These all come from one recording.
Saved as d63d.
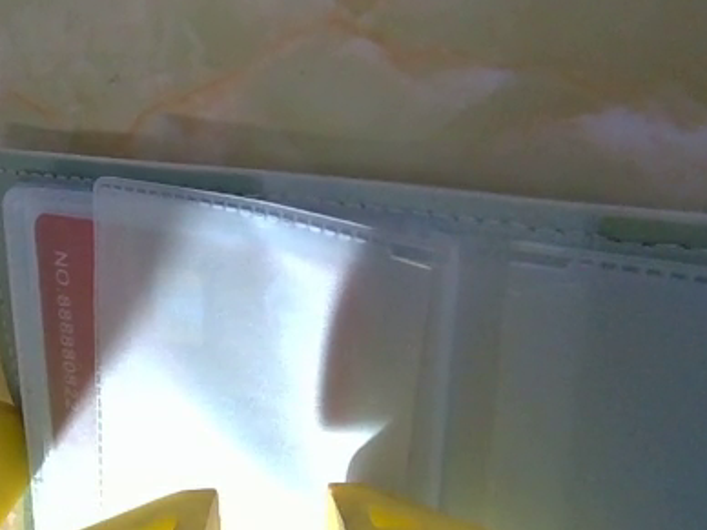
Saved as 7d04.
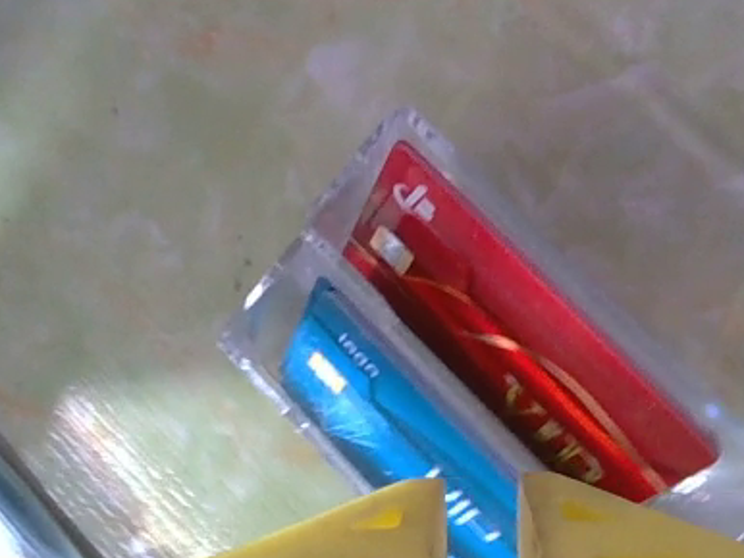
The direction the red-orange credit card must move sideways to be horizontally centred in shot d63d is right.
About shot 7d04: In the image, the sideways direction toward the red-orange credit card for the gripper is right.
